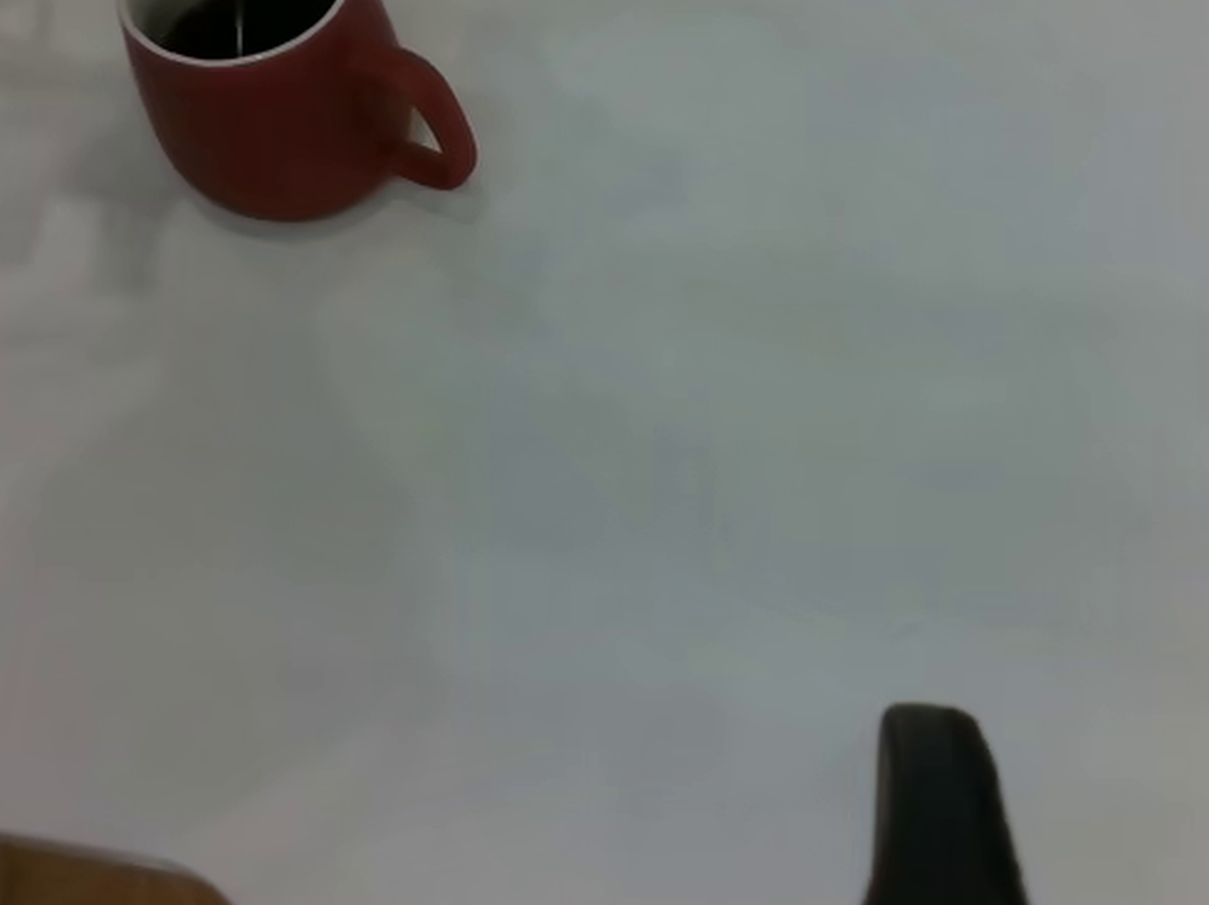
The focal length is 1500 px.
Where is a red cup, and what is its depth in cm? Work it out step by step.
Position in the image: (268, 112)
Edge pixels: (165, 154), (383, 8)
Apparent size = sqrt((383 - 165)**2 + (154 - 8)**2) = 262 px
Physical size ~ 9.7 cm
Depth = focal length * physical size / apparent size = 1500 * 9.7 / 262 = 55.5 cm
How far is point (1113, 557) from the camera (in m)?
0.51
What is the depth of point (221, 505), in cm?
51.7
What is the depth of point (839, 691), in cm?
48.7
